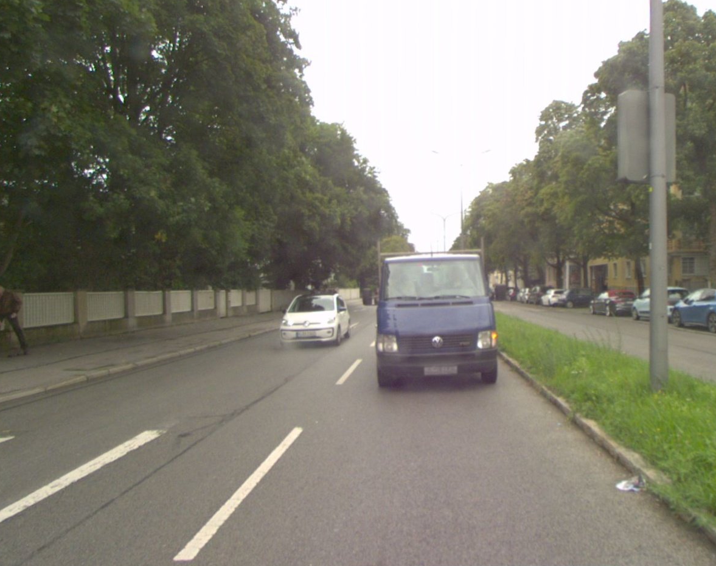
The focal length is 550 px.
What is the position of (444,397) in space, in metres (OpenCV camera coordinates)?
(1.37, 1.74, 8.30)

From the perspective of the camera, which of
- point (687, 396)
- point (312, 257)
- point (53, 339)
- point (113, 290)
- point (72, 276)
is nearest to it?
point (687, 396)

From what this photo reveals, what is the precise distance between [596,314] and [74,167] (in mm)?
26983

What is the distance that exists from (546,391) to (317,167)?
123 feet

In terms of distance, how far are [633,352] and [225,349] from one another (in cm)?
1158

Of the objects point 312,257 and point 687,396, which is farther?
point 312,257

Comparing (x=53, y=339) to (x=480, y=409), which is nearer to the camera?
(x=480, y=409)

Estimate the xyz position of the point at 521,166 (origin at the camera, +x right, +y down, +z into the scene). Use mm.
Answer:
(14707, -10244, 47628)

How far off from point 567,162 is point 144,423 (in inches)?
1220

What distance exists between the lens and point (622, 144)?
5.76 m

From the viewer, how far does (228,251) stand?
1221 inches

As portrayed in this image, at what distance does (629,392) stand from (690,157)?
78.1ft

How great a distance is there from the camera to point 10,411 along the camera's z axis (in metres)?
9.24

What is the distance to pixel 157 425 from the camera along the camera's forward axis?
763cm

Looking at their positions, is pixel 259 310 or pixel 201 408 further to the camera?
pixel 259 310

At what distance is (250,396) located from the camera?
9.27 m

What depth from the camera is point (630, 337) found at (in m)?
17.2

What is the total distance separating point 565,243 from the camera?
41.8 meters

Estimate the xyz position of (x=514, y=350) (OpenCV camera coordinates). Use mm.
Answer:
(3366, 1423, 11392)

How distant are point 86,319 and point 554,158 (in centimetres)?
3380

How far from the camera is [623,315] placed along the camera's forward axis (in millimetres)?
28773

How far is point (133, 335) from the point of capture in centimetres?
2046

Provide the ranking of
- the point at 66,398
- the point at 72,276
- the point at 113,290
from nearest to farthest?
the point at 66,398 < the point at 72,276 < the point at 113,290
